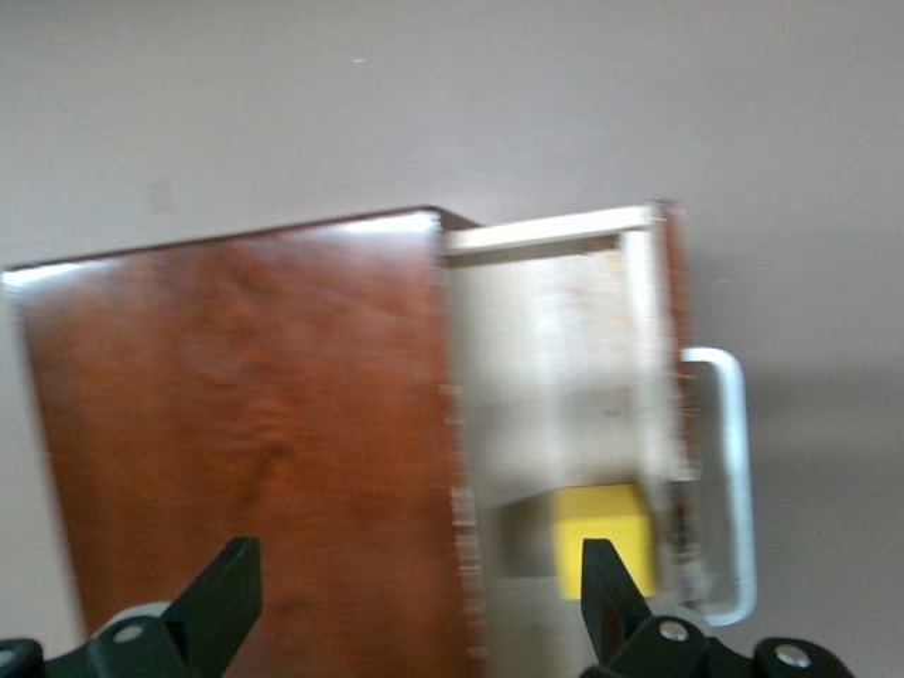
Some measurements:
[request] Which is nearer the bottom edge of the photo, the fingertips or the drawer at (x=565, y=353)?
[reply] The fingertips are nearer the bottom of the photo than the drawer at (x=565, y=353).
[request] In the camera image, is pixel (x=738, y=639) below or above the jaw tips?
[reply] In the camera image, pixel (x=738, y=639) is below the jaw tips.
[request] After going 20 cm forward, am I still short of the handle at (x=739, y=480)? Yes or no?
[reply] yes
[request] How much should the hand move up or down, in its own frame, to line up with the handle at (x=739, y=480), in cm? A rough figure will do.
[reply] Move the gripper 7 cm down.
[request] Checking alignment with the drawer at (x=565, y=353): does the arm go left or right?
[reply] For the drawer at (x=565, y=353), it's right.
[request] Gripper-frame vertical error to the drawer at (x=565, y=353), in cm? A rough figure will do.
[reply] It's 4 cm up.
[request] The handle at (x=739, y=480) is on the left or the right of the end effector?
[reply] Looks like right.
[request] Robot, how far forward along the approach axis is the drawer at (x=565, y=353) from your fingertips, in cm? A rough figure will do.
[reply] That'd be 17 cm.
